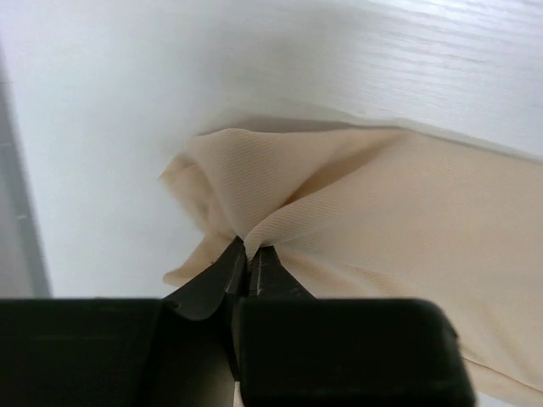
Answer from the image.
Is pixel <495, 322> nearer to the camera than pixel <219, 174>, or the other way round? Return JSON. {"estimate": "pixel <219, 174>"}
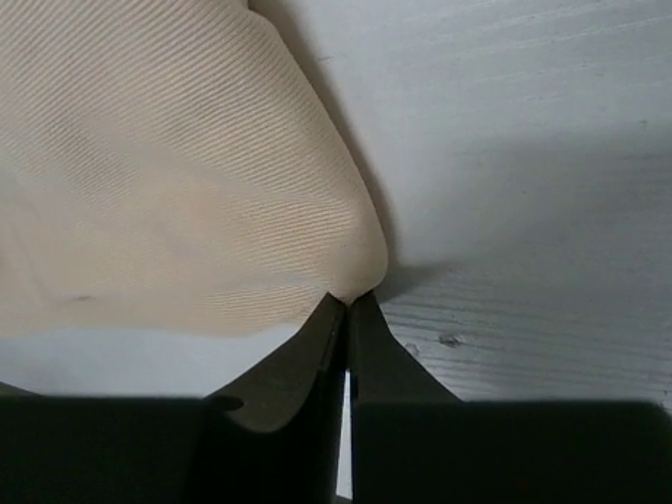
Is pixel <206, 292> nearer to the camera than pixel <570, 313>, or the other way round? Return JSON. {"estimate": "pixel <570, 313>"}
